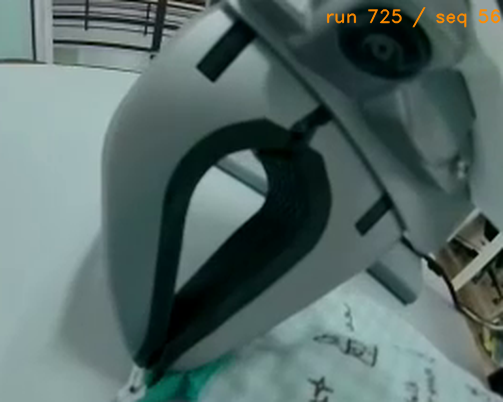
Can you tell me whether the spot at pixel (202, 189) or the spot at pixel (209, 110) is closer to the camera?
spot at pixel (209, 110)
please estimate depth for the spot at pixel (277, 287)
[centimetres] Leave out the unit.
11.7
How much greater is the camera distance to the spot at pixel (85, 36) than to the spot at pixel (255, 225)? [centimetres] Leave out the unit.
236.0
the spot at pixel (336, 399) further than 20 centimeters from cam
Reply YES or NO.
NO
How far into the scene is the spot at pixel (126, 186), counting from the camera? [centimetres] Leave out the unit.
9.2
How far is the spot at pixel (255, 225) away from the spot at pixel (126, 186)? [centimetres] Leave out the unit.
5.8
